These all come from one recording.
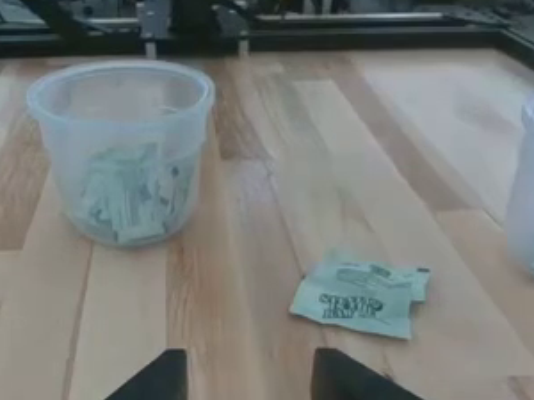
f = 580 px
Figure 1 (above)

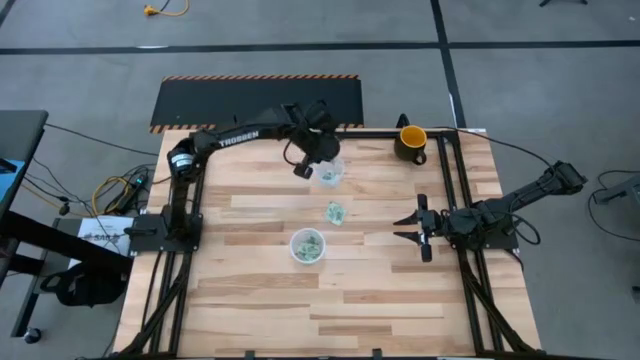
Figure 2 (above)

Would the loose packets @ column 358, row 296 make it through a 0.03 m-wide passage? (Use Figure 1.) Nope.
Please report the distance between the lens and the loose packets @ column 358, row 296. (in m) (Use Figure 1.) 0.312 m.
